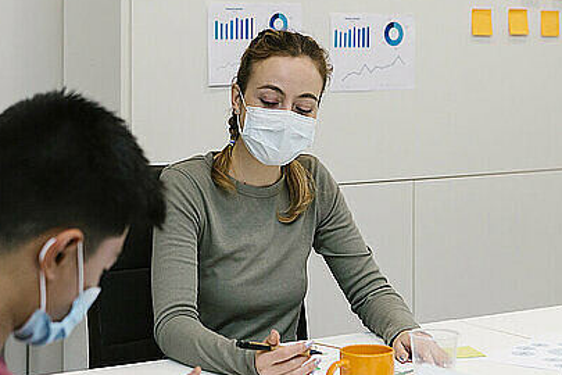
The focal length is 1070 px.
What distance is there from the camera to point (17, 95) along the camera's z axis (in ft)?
10.5

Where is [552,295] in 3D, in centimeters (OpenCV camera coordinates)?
(95, 37, 377)

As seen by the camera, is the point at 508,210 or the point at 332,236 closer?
the point at 332,236

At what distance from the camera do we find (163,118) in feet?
9.89

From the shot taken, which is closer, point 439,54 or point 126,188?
point 126,188

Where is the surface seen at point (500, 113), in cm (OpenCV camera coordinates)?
(73, -25, 359)

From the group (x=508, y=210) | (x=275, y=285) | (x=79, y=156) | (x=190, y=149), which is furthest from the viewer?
(x=508, y=210)

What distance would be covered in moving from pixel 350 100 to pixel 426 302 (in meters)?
0.72

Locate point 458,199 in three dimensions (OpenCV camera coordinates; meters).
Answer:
(0.58, 0.04, 3.53)

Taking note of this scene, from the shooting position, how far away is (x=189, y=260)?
212 cm

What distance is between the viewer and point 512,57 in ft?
11.8

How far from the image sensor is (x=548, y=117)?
371 centimetres

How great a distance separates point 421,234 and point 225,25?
3.15 feet

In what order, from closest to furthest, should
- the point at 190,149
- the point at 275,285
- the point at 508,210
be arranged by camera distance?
the point at 275,285
the point at 190,149
the point at 508,210

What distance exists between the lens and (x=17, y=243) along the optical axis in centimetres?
114

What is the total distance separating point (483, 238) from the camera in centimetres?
359

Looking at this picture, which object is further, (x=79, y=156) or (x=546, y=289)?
(x=546, y=289)

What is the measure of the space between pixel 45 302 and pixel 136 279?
1.03m

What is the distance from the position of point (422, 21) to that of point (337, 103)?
1.33 feet

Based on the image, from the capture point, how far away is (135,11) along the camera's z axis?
2925mm

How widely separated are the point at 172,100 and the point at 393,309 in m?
1.09

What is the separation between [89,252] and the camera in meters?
1.17

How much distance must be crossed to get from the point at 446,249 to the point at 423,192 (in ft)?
0.70
